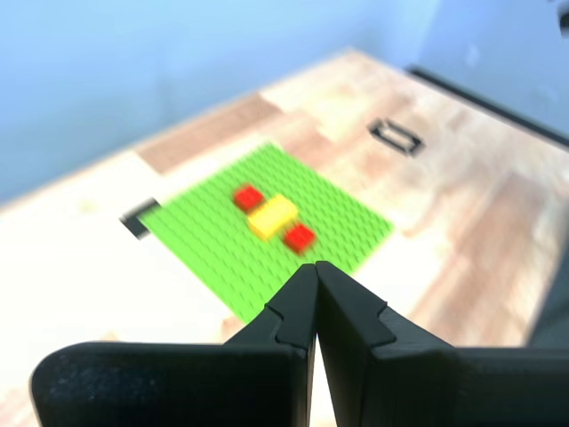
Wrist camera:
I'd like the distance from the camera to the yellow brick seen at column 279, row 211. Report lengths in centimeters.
47.3 cm
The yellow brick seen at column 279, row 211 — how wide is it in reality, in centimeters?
4.2 cm
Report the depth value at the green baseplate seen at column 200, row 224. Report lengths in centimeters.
46.8 cm
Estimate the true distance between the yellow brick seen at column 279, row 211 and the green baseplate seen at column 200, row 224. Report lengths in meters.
0.107 m
